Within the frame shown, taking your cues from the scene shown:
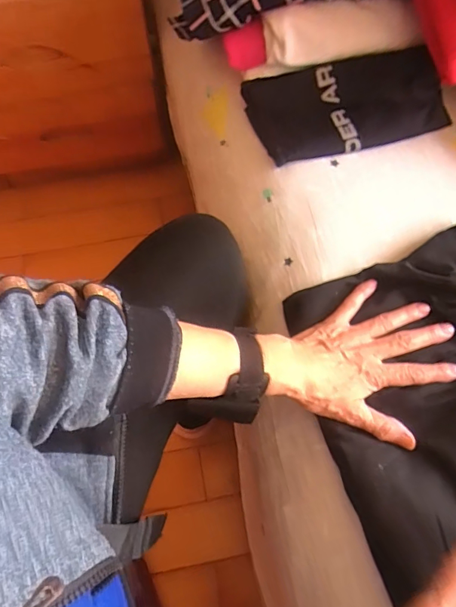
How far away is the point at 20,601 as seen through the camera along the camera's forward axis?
7.34 inches

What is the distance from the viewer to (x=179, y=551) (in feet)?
2.375

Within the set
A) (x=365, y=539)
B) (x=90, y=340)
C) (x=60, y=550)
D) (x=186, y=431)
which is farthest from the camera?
(x=186, y=431)

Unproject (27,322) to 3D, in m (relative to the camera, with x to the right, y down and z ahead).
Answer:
(-0.123, 0.011, 0.274)

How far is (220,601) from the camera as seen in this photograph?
69.8 cm

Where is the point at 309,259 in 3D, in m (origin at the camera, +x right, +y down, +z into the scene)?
(0.088, -0.048, 0.484)

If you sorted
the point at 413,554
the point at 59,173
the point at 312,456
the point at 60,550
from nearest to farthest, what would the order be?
the point at 60,550, the point at 413,554, the point at 312,456, the point at 59,173

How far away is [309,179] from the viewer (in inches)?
20.56

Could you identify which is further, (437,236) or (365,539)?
(437,236)

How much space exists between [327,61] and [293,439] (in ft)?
1.434

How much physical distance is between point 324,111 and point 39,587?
0.535 meters

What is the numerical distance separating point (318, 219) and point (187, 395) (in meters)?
0.258

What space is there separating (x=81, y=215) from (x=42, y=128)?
201mm

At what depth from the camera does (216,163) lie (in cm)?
59.1

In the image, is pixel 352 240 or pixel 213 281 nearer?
pixel 213 281

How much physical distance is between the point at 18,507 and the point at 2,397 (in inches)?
2.66

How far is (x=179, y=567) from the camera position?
71.6 cm

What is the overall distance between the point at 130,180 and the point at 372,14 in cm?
59.7

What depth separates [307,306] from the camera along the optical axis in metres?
0.462

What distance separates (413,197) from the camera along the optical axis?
1.699 ft

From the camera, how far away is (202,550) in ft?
2.383

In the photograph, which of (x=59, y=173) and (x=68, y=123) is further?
(x=59, y=173)

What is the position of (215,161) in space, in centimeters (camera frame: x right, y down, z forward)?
(-1.7, -18.9, 59.3)
